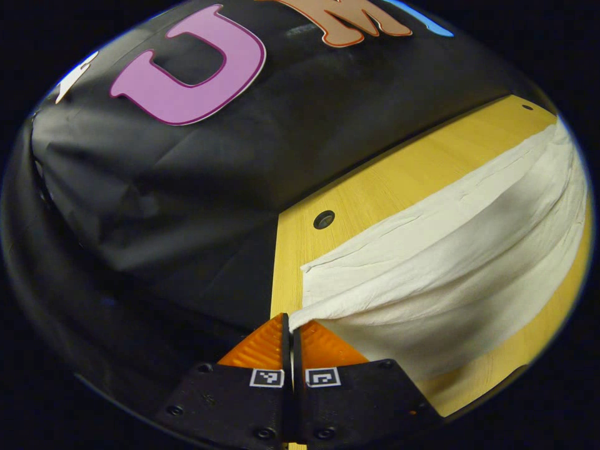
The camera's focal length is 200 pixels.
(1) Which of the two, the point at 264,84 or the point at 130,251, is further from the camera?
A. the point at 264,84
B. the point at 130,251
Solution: B. the point at 130,251
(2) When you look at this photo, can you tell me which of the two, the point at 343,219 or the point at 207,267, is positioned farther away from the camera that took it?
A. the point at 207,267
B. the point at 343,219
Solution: A. the point at 207,267
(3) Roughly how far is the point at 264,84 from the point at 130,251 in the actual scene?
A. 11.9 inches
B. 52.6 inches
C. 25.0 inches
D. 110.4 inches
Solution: C. 25.0 inches
